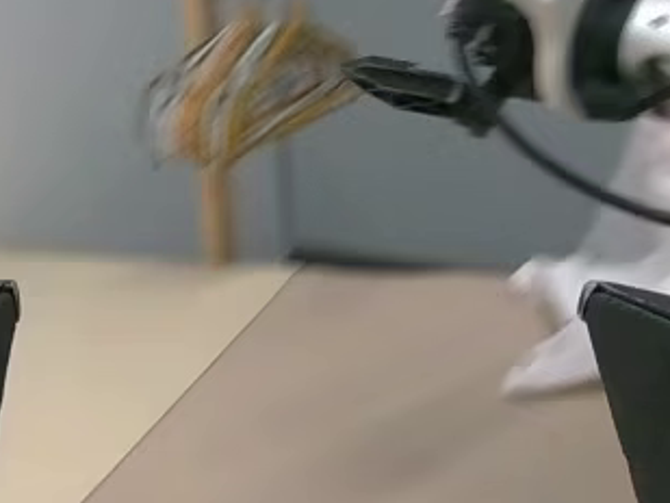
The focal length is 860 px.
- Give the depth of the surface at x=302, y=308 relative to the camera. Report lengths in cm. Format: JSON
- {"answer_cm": 74.8}
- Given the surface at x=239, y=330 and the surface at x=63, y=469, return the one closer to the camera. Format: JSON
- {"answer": "surface at x=63, y=469"}
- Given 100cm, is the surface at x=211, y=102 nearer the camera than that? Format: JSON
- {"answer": true}
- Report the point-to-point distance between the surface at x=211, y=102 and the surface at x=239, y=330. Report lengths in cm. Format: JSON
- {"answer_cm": 19.8}
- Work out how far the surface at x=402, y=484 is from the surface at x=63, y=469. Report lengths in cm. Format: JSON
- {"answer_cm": 20.2}
